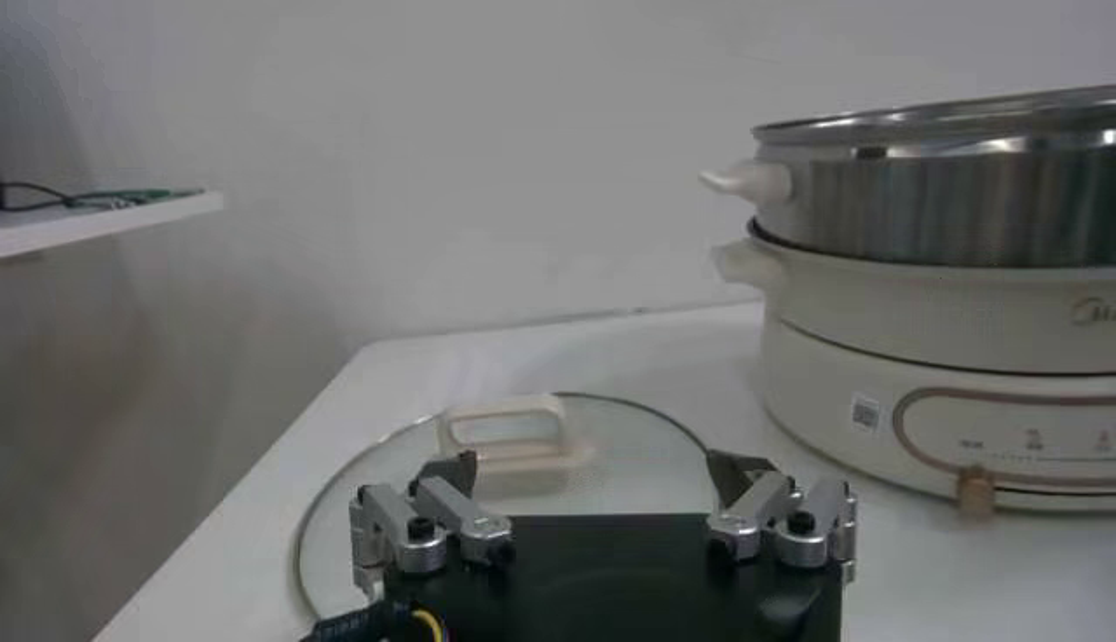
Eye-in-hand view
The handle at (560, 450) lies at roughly 379 millimeters from the camera.
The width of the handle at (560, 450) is 49 millimeters.
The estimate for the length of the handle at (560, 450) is 87 millimeters.
